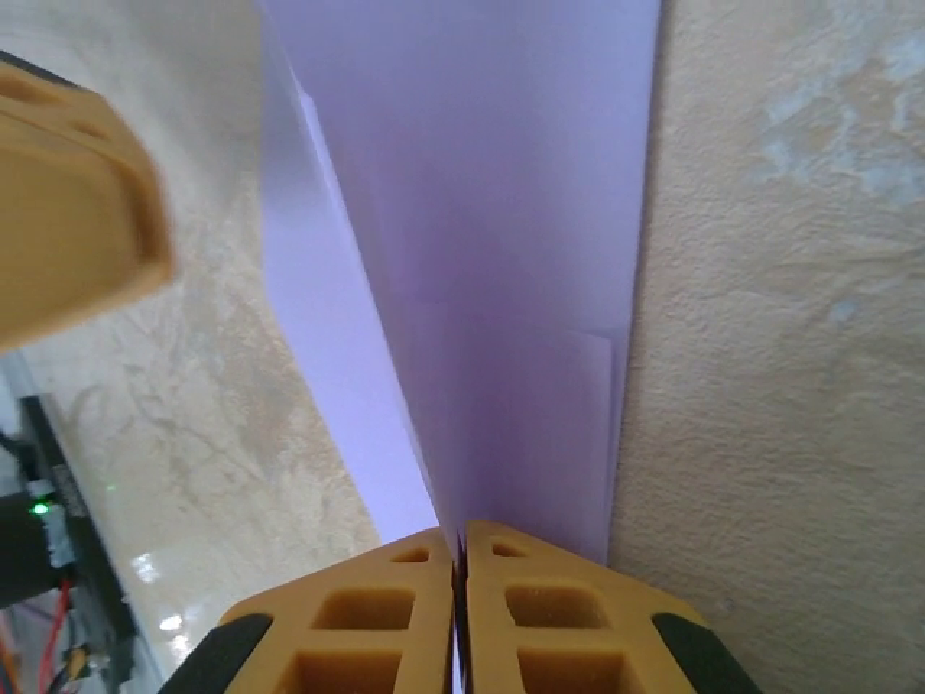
fingertip-to-lavender paper sheet located at column 480, row 126 distance	7 cm
